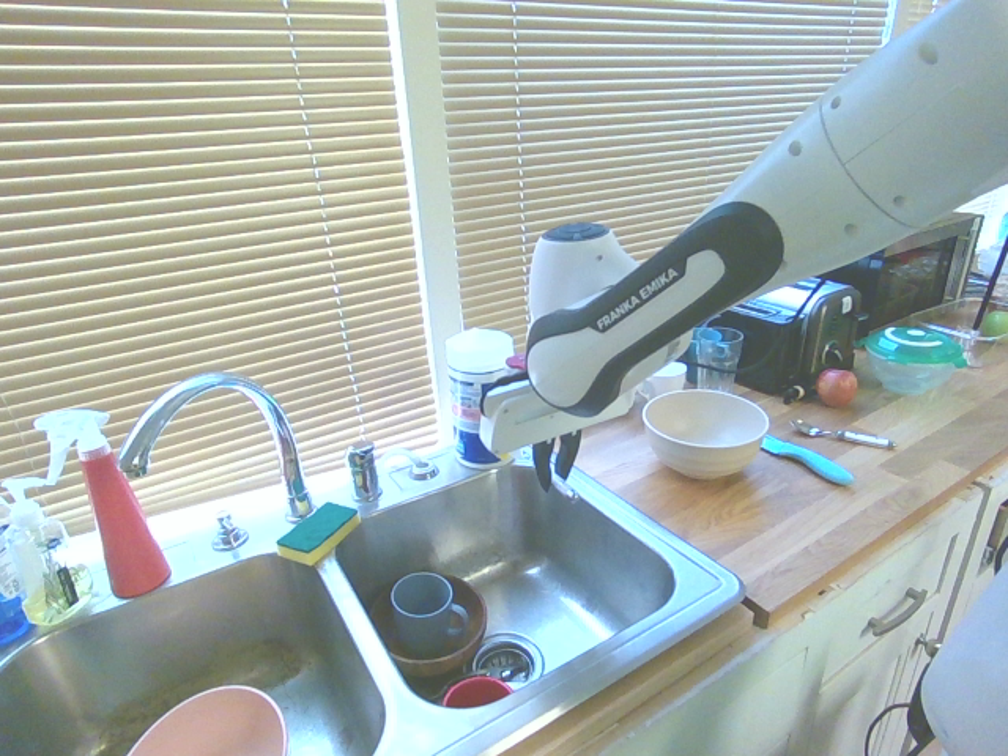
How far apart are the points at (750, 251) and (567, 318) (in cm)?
16.1
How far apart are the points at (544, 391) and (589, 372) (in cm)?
5.5
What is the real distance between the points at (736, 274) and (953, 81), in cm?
15.0
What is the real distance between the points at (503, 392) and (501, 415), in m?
0.025
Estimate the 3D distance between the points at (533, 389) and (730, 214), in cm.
33.1
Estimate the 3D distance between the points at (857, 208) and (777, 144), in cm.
7.2
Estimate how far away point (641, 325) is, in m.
0.475
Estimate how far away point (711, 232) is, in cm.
42.1
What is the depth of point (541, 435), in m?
0.733
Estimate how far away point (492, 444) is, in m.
0.708
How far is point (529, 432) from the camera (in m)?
0.722
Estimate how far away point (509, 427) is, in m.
0.703
